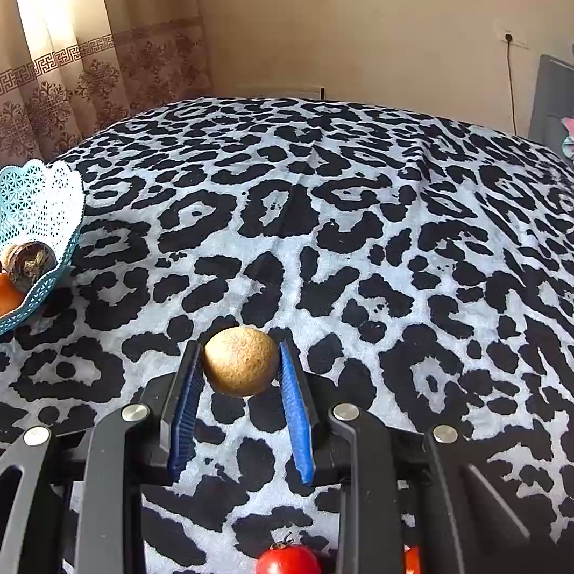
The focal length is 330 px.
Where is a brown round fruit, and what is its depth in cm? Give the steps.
Position in the image: (241, 358)
Endpoints: (204, 361), (278, 361)
Apparent size = 278 − 204 = 74 px
True size ≈ 2.6 cm
Distance = focal length × true size / apparent size = 330 × 2.6 / 74 = 11.6 cm
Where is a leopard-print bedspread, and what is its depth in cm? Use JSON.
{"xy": [436, 266], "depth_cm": 21.1}
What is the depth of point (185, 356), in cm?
10.7
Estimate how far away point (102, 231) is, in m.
0.29
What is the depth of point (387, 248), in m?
0.23
